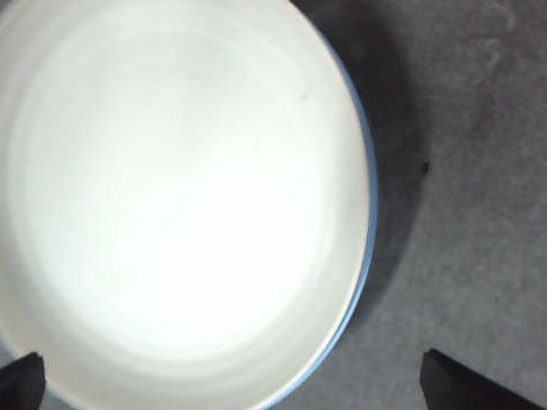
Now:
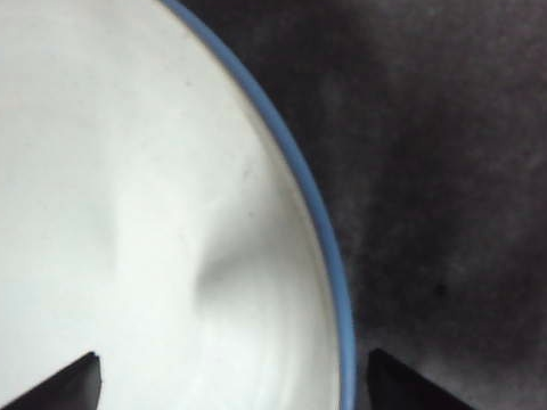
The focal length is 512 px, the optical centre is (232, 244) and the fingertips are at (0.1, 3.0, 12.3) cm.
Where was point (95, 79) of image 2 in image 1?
[207, 44]
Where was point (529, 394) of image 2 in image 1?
[483, 227]
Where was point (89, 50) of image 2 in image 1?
[206, 25]
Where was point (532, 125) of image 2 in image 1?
[474, 60]
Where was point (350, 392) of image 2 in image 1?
[373, 237]
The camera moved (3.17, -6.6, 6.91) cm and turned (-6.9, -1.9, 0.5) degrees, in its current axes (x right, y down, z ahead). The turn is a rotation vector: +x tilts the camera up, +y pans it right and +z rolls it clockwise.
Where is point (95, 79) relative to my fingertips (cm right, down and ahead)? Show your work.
In image 1: (207, 44)
Lens distortion: small
With the camera's turn undone = (207, 44) rotated by (6.9, 1.9, -0.5) degrees = (221, -31)
Parallax in x = 221 - 95 = 126 px
Pixels from centre = 221 - 232 = -11 px
Depth = (focal length * move right - pixels from centre * move ahead) / parallax = (512 * 3.17 - (-11) * 6.91) / 126 = (1623.04 - (-76.01)) / 126 = 1699.05 / 126 = 13.5 cm
Right of the camera = (x - centre x) * depth / focal length = (95 - 232) * 13.5 / 512 = -3.6 cm
Down from the camera = (y - centre y) * depth / focal length = (79 - 244) * 13.5 / 512 = -4.4 cm
From the fingertips = (right, down, depth) - fingertips = (-3.6, -4.4, 13.5) - (0.1, 3.0, 12.3) = (-3.7, -7.4, 1.2) cm
Is that point where the fingertips would close? no
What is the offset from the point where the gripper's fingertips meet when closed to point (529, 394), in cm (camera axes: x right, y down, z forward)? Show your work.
In image 1: (483, 227)
Lens distortion: small
With the camera's turn undone = (483, 227) rotated by (6.9, 1.9, -0.5) degrees = (507, 162)
Parallax in y = 162 - 394 = -232 px
Pixels from centre = 162 - 244 = -82 px
Depth = (focal length * move down - pixels from centre * move ahead) / parallax = (512 * (-6.6) - (-82) * 6.91) / (-232) = (-3379.2 - (-566.62)) / (-232) = -2812.58 / (-232) = 12.1 cm
Right of the camera = (x - centre x) * depth / focal length = (529 - 232) * 12.1 / 512 = 7.0 cm
Down from the camera = (y - centre y) * depth / focal length = (394 - 244) * 12.1 / 512 = 3.5 cm
From the fingertips = (right, down, depth) - fingertips = (7.0, 3.5, 12.1) - (0.1, 3.0, 12.3) = (6.9, 0.5, -0.2) cm
Is that point where the fingertips would close? no
